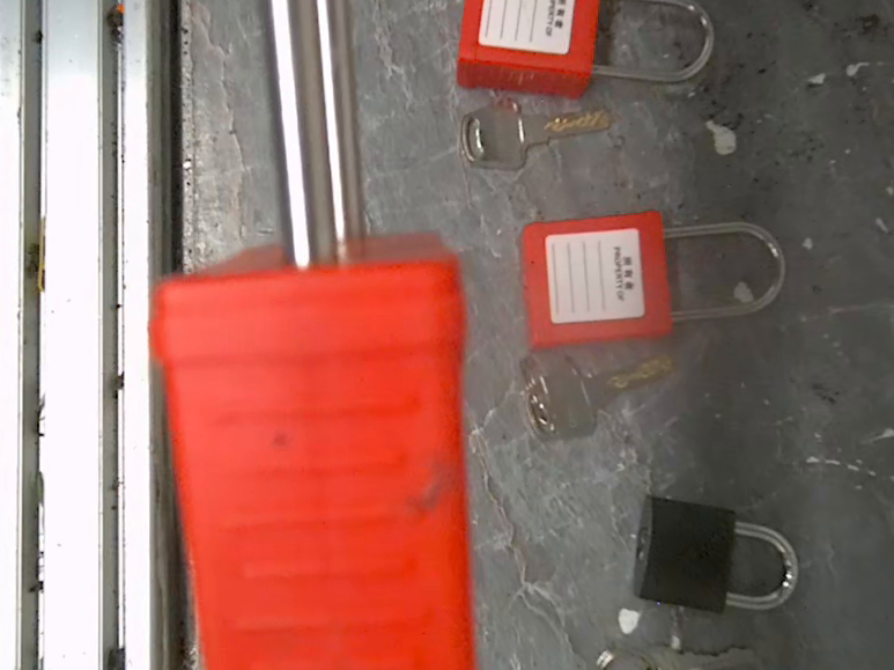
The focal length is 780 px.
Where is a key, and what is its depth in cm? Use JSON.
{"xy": [497, 135], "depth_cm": 27.8}
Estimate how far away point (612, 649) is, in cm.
26.4
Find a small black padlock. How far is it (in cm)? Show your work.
Position in the image: (684, 545)
Edges: (708, 611), (725, 509)
Size in pixels = √((725 − 708)² + (611 − 509)²) = 103 px
Actual size ≈ 3.2 cm
Distance = focal length × actual size ÷ size in pixels = 780 × 3.2 ÷ 103 = 24.2 cm
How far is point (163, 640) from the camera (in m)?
0.28
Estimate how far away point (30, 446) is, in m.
0.28
